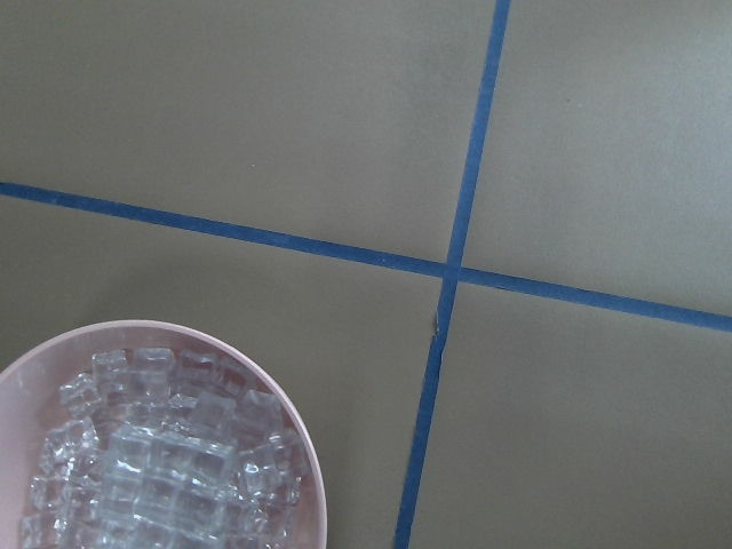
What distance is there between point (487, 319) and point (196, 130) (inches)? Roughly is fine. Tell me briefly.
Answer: My estimate is 10 inches.
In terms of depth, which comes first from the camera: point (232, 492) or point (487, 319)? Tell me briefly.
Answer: Point (232, 492).
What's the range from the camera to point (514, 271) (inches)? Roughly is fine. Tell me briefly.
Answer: Close to 14 inches.
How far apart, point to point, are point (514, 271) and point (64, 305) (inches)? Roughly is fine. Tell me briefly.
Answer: Around 12 inches.
